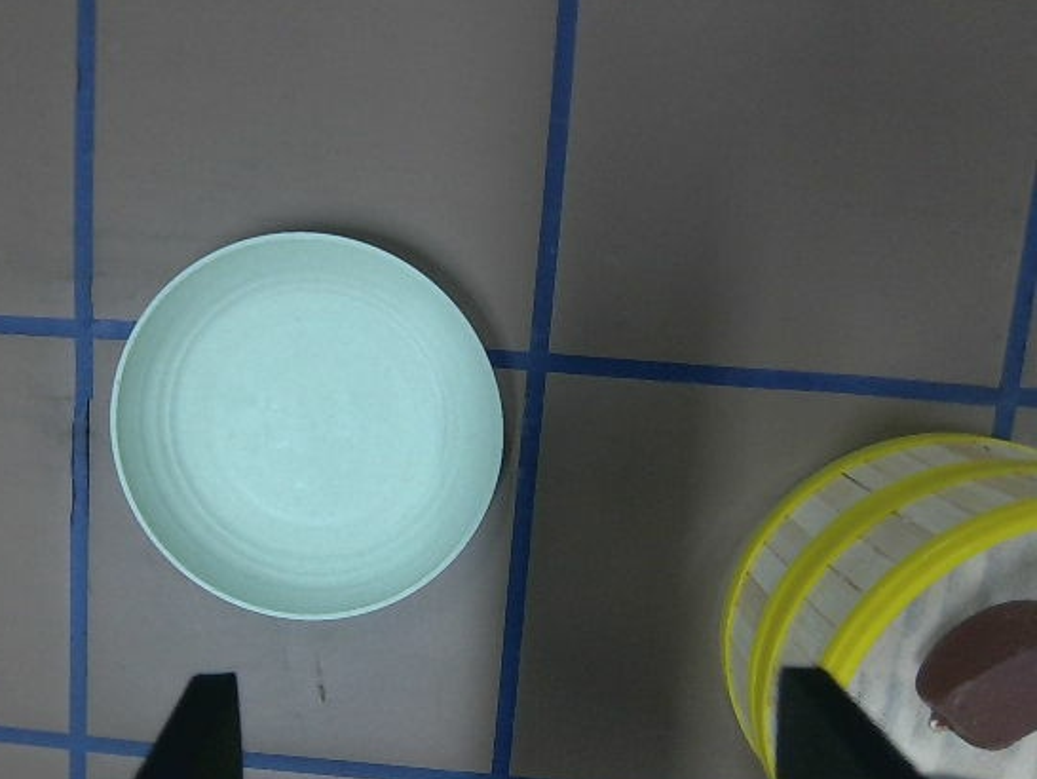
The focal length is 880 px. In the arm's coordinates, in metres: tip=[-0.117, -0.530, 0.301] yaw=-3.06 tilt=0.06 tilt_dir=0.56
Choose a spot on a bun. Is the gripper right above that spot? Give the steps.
Bun: at (984, 675)
Spot straight below the gripper: (489, 413)
Error right in the image ≈ 0.206 m
Error up in the image ≈ -0.096 m
Image right, in the arm's axes = (cos(yaw), sin(yaw)) = (cos(-3.06), sin(-3.06)) = (-0.997, -0.082)
Image up, in the arm's axes = (-sin(yaw), cos(yaw)) = (0.082, -0.997)
Move = error right × image right + error up × image up = 0.206 × (-0.997, -0.082) + (-0.096) × (0.082, -0.997) = (-0.213, 0.079) m
Goal = tip + move = (-0.117, -0.530) + (-0.213, 0.079) = (-0.330, -0.451) m
Distance to move = √((-0.213)² + 0.079²) = 0.227 m
Lined up (within 0.02 m)? 0.227 ≥ 0.02, so no
